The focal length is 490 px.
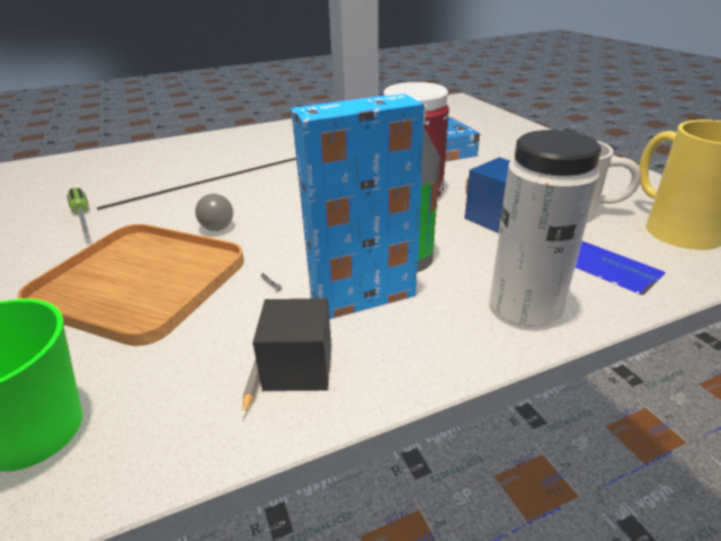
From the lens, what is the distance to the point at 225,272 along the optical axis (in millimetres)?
480

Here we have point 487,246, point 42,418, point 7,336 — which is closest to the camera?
point 42,418

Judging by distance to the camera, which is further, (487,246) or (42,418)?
(487,246)

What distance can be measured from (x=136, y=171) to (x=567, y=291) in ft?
2.021

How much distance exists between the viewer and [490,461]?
105.4cm

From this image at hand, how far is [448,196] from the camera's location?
62.8 cm

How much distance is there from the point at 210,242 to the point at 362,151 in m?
0.245

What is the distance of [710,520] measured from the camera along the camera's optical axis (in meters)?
0.937

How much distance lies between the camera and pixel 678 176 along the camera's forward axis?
490mm

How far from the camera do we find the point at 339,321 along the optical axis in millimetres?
429

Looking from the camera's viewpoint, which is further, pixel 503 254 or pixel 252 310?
pixel 252 310

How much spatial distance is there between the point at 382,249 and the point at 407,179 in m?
0.063

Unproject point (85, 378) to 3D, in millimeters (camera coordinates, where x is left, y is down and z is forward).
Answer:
(213, 83, 381)

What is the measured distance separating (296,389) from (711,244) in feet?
1.461

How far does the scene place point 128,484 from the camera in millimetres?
305

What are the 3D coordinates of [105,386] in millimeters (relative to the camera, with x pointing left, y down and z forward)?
(194, 88, 374)

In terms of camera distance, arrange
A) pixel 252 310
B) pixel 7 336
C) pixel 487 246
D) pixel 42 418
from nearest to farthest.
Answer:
pixel 42 418, pixel 7 336, pixel 252 310, pixel 487 246

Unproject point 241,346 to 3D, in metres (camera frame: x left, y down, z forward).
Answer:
(0.098, 0.063, 0.406)

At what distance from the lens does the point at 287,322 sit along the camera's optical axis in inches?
13.89

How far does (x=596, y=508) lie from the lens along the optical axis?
96.2 cm

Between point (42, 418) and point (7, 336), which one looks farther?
point (7, 336)

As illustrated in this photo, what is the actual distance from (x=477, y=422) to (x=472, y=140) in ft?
2.276

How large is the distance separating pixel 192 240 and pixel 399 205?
0.262 metres
